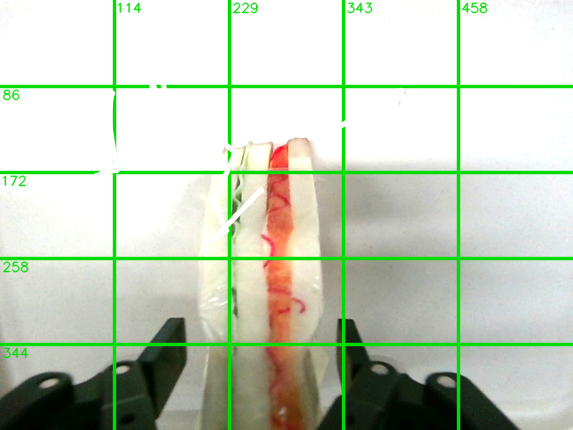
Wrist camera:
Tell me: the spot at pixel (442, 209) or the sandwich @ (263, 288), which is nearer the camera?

sandwich @ (263, 288)

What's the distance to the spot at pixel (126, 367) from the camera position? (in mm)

112

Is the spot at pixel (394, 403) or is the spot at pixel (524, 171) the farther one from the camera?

spot at pixel (524, 171)

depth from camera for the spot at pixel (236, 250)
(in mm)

125

